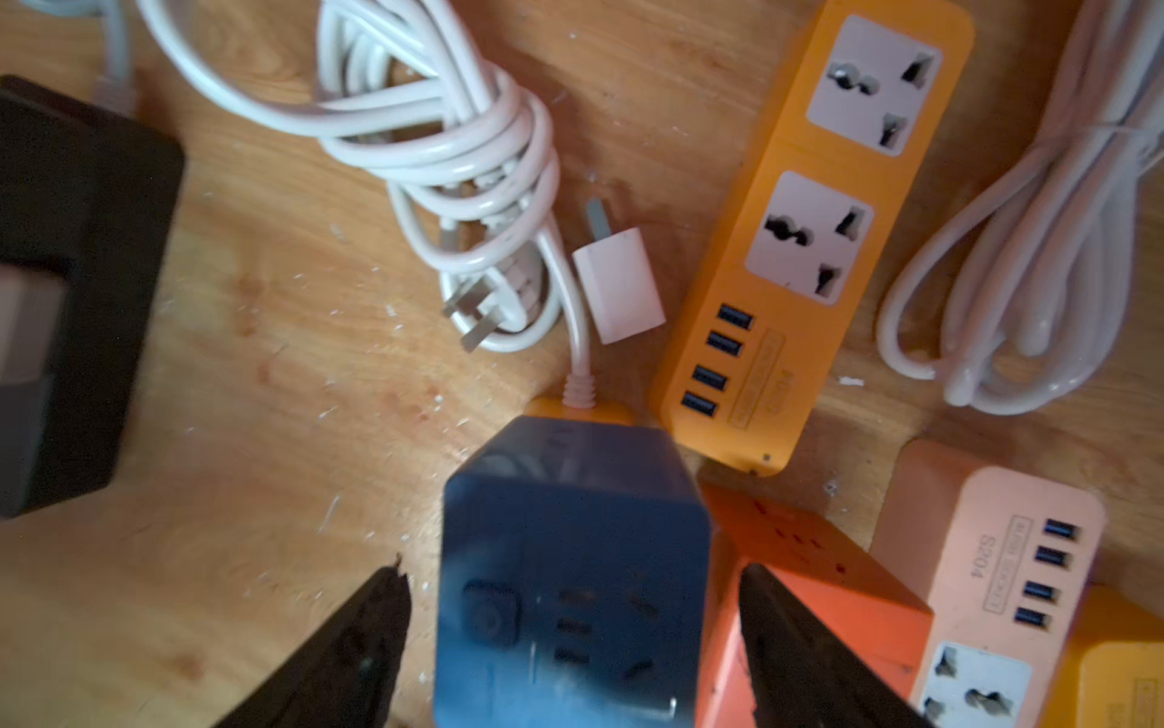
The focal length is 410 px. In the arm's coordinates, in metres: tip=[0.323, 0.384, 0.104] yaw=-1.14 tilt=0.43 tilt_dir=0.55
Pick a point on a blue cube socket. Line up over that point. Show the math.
Blue cube socket: at (576, 517)
Going straight down, the gripper lands at: (572, 588)
Gap right in the image ≈ 0.002 m
Gap up in the image ≈ 0.018 m
Image right, in the arm's axes = (cos(yaw), sin(yaw)) = (cos(-1.14), sin(-1.14)) = (0.418, -0.909)
Image up, in the arm's axes = (-sin(yaw), cos(yaw)) = (0.909, 0.418)
Move = gap right × image right + gap up × image up = 0.002 × (0.418, -0.909) + 0.018 × (0.909, 0.418) = (0.017, 0.006) m
New position = tip + move = (0.323, 0.384) + (0.017, 0.006) = (0.340, 0.390) m
Distance to move = √(0.017² + 0.006²) = 0.018 m
Already lined up (within 0.02 m)? 0.018 < 0.02, so yes
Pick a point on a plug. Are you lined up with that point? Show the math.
Plug: at (612, 264)
Going straight down, the gripper lands at: (572, 588)
Gap right in the image ≈ 0.011 m
Gap up in the image ≈ 0.080 m
Image right, in the arm's axes = (cos(yaw), sin(yaw)) = (cos(-1.14), sin(-1.14)) = (0.418, -0.909)
Image up, in the arm's axes = (-sin(yaw), cos(yaw)) = (0.909, 0.418)
Move = gap right × image right + gap up × image up = 0.011 × (0.418, -0.909) + 0.080 × (0.909, 0.418) = (0.077, 0.023) m
New position = tip + move = (0.323, 0.384) + (0.077, 0.023) = (0.400, 0.407) m
Distance to move = √(0.077² + 0.023²) = 0.080 m
Lined up (within 0.02 m)? 0.080 ≥ 0.02, so no
